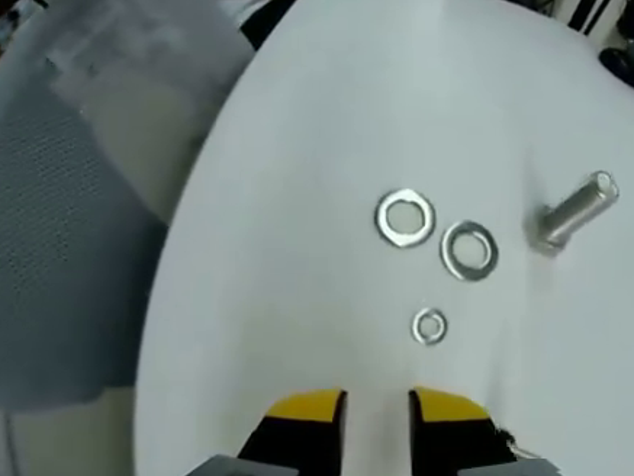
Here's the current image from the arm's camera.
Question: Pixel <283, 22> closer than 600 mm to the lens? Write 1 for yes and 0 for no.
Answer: 1

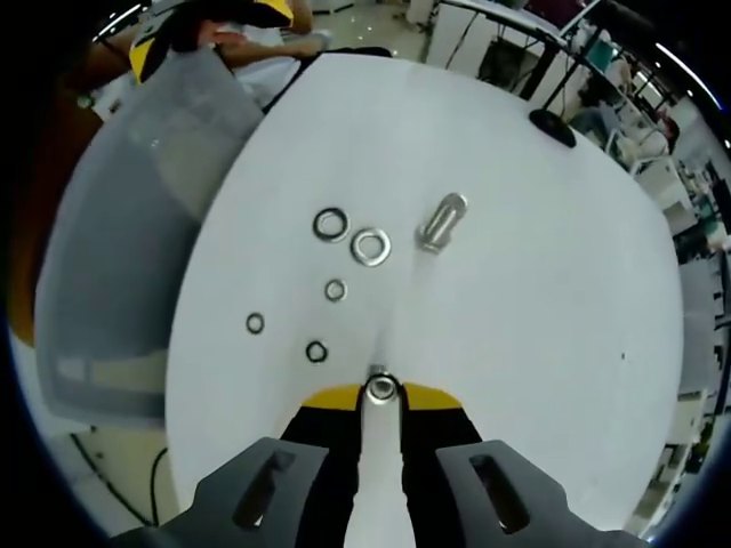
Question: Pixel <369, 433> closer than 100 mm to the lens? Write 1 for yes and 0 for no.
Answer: 0

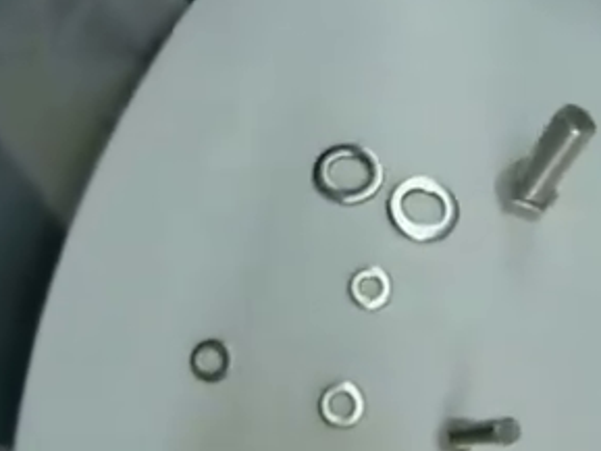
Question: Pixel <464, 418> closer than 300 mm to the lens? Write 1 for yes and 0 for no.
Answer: 1

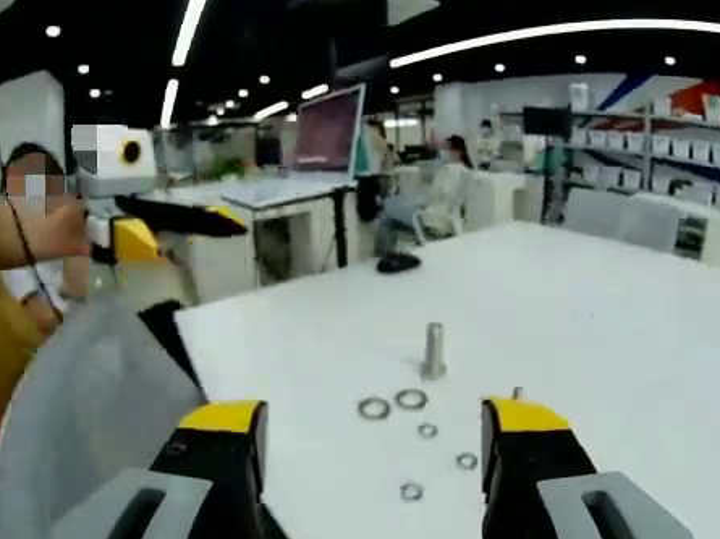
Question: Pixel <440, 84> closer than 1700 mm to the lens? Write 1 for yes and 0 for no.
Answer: 0

